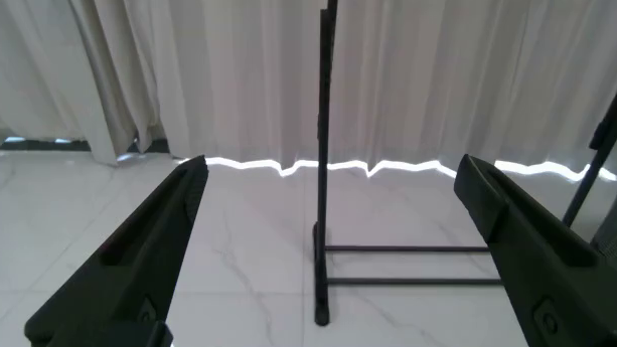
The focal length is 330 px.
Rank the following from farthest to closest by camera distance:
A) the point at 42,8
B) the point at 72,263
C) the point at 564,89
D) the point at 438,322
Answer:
the point at 564,89
the point at 42,8
the point at 72,263
the point at 438,322

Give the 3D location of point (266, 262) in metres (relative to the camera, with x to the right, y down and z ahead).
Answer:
(-0.135, 0.286, 1.052)

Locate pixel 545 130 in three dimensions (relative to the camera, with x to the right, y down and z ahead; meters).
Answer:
(1.152, -0.211, 1.583)

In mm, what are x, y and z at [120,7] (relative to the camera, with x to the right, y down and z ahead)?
(-773, -684, 1327)

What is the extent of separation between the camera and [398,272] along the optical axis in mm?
1034

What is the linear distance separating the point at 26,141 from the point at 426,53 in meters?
1.990

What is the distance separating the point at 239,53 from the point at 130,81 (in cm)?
52.8

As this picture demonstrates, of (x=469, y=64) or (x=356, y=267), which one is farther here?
(x=469, y=64)

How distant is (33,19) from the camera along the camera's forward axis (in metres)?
1.328

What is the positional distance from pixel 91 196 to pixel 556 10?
2.017 meters

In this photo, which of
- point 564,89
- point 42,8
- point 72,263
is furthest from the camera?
point 564,89

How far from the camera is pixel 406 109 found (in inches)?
59.69

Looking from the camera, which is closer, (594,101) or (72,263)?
(72,263)

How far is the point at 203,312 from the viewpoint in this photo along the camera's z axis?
0.870m

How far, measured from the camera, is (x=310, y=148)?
1.627 meters

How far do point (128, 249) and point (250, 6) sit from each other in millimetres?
1370

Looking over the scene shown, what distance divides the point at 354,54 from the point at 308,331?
109.6 centimetres

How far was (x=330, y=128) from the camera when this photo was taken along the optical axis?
157.1 centimetres

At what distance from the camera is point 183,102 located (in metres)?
1.504

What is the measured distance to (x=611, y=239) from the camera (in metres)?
0.864

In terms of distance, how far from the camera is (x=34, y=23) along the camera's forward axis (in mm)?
1337

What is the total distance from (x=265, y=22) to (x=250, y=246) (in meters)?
0.900

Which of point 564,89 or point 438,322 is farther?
point 564,89
